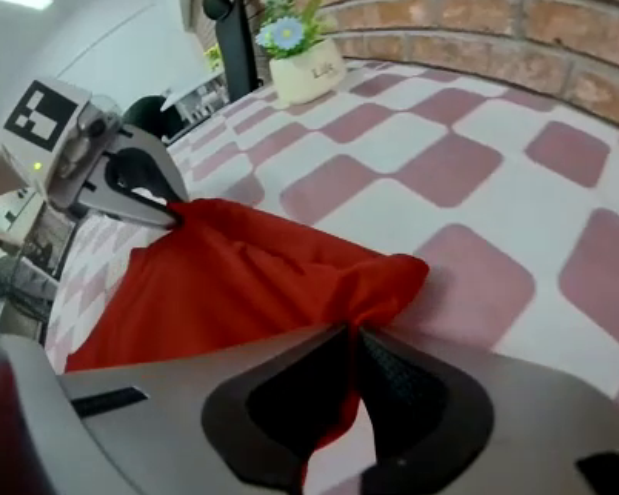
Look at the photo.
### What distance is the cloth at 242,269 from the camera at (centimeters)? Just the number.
16.7

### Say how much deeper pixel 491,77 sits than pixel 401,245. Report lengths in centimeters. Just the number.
4.2

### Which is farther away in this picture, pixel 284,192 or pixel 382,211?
pixel 284,192

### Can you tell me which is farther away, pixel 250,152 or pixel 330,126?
pixel 250,152

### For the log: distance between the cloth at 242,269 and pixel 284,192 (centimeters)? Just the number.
8.9

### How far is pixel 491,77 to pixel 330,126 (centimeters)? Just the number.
22.2

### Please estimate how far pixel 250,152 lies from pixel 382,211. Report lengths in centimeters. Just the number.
21.8

